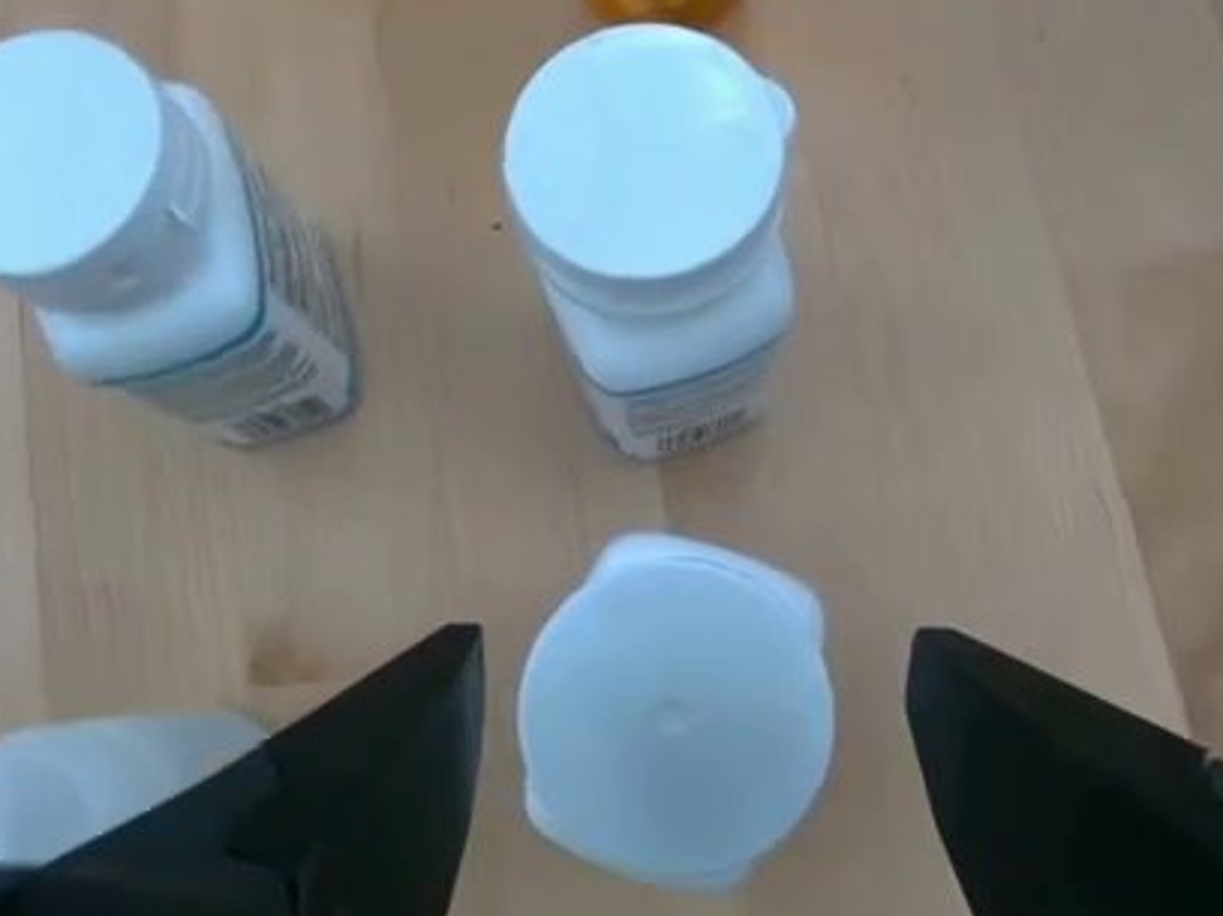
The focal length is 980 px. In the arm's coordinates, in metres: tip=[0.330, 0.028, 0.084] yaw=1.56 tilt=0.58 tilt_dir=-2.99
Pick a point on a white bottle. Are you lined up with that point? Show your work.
White bottle: at (677, 707)
Where the gripper would land: (700, 679)
Offset right in the image ≈ -0.002 m
Offset up in the image ≈ -0.003 m
Image right, in the arm's axes = (cos(yaw), sin(yaw)) = (cos(1.56), sin(1.56)) = (0.011, 1.000)
Image up, in the arm's axes = (-sin(yaw), cos(yaw)) = (-1.000, 0.011)
Move = offset right · image right + offset up · image up = -0.002 · (0.011, 1.000) + (-0.003) · (-1.000, 0.011) = (0.003, -0.002) m
Target = tip + move = (0.330, 0.028) + (0.003, -0.002) = (0.333, 0.026) m
Length of the move = √(0.003² + (-0.002)²) = 0.004 m
Lined up (within 0.02 m)? 0.004 < 0.02, so yes
